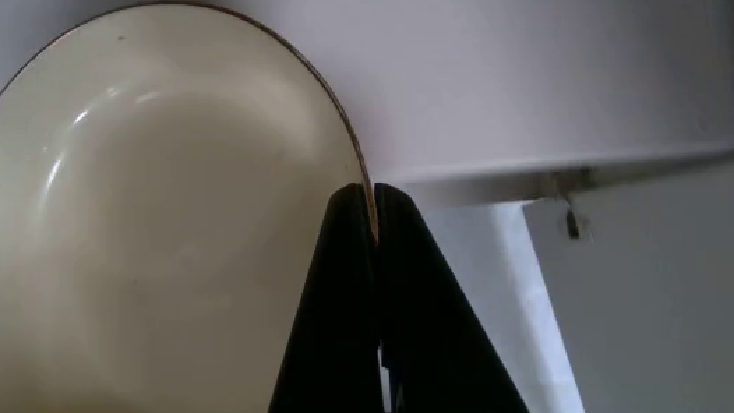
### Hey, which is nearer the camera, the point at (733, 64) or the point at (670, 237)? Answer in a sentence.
Comparing how far the point at (733, 64) and the point at (670, 237) are from the camera, the nearer is the point at (733, 64).

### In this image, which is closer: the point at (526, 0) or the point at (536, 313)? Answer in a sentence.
Comparing the point at (526, 0) with the point at (536, 313), the nearer to the camera is the point at (526, 0).

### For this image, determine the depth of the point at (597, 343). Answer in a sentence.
The range from the camera to the point at (597, 343) is 45.0 cm.

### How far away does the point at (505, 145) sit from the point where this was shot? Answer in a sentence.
The camera depth at the point at (505, 145) is 23.8 cm.

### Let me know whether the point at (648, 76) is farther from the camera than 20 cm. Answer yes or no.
Yes

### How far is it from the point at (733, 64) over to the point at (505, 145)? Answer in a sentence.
From the point at (733, 64) to the point at (505, 145) it is 11.7 cm.

